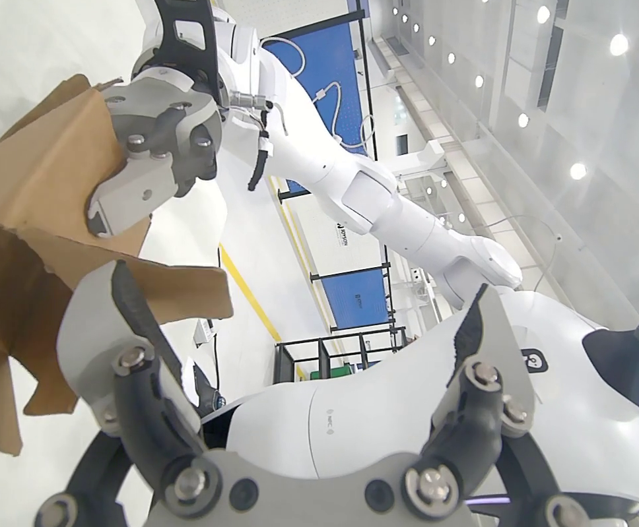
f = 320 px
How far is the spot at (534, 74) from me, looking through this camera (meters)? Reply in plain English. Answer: 3.96 metres, roughly.
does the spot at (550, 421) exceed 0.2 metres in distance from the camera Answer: yes
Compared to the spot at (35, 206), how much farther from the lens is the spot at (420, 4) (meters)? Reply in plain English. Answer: Approximately 5.68 metres.
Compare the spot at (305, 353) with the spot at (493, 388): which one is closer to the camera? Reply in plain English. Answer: The spot at (493, 388) is in front.
